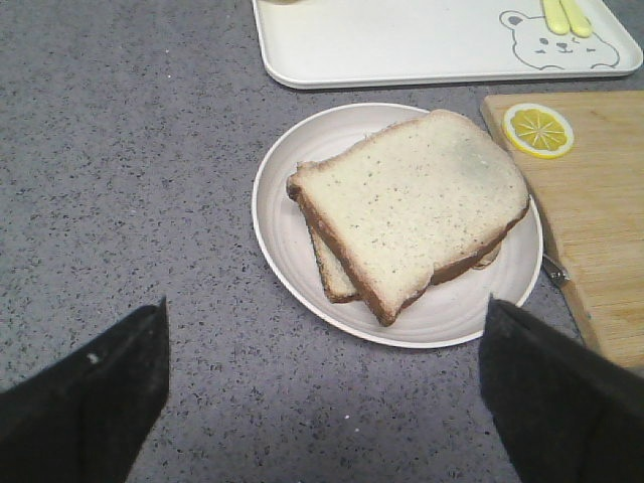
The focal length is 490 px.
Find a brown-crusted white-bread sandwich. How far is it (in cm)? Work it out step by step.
Pixel: (421, 198)
Edge pixels: (370, 135), (465, 269)
Span in pixels = sqrt((465 - 370)**2 + (269 - 135)**2) = 164 px
True span ~ 10.6 cm
Distance from the camera = focal length * true span / span in pixels = 490 * 10.6 / 164 = 31.7 cm
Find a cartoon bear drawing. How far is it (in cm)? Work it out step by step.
Pixel: (541, 49)
Edge pixels: (513, 33), (614, 66)
Span in pixels = sqrt((614 - 513)**2 + (66 - 33)**2) = 106 px
True span ~ 10.2 cm
Distance from the camera = focal length * true span / span in pixels = 490 * 10.2 / 106 = 47.2 cm
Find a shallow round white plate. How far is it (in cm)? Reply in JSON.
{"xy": [448, 316], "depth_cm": 31.7}
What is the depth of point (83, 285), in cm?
30.5
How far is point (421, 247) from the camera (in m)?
0.293
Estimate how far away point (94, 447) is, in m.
0.077
